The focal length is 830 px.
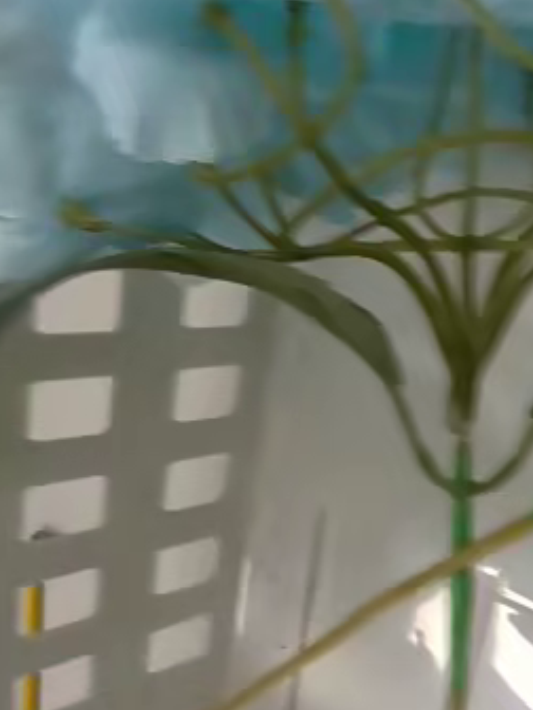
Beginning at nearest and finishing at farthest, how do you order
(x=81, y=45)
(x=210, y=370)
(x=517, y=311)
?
(x=81, y=45)
(x=517, y=311)
(x=210, y=370)

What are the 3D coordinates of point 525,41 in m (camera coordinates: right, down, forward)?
(0.044, -0.054, 0.143)

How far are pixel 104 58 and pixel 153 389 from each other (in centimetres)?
9.2

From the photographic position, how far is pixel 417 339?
204 millimetres

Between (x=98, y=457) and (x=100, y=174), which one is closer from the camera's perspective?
(x=100, y=174)

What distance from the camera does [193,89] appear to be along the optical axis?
0.136 m

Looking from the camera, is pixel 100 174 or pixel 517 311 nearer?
pixel 100 174

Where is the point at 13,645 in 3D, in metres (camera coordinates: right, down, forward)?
(-0.061, 0.070, 0.198)

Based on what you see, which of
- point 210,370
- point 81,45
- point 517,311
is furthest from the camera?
point 210,370

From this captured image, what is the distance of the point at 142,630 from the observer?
22.7 centimetres

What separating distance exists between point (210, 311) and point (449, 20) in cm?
10.0

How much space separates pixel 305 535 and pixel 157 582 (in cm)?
4.3

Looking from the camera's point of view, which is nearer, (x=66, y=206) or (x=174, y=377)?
(x=66, y=206)

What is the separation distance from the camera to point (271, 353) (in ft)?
0.766

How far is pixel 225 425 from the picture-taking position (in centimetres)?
22.9

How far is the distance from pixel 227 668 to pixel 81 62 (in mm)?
188

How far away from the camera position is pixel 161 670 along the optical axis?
0.775 feet

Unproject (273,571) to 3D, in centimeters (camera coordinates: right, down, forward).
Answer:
(0.2, 6.4, 24.1)

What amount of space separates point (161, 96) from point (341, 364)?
0.102 metres

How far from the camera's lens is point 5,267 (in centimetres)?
16.3

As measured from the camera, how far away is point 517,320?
0.612 ft

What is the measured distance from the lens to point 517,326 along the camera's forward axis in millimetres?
187

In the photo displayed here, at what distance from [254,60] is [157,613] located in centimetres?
15.4
